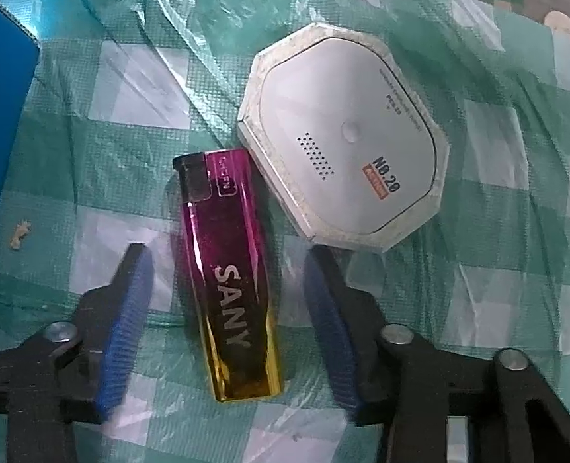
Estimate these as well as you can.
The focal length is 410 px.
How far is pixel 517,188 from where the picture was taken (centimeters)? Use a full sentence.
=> Relative to the camera, pixel 517,188 sits at a depth of 13.9 centimeters.
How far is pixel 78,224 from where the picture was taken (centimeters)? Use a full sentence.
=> Relative to the camera, pixel 78,224 sits at a depth of 12.4 centimeters.
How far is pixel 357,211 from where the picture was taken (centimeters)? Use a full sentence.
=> Relative to the camera, pixel 357,211 sits at a depth of 11.3 centimeters.
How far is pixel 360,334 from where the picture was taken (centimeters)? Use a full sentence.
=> Relative to the camera, pixel 360,334 sits at a depth of 8.1 centimeters.
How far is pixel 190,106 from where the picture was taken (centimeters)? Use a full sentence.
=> Relative to the camera, pixel 190,106 sits at a depth of 12.6 centimeters.
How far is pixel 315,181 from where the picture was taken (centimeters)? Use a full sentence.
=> Relative to the camera, pixel 315,181 sits at a depth of 11.1 centimeters.
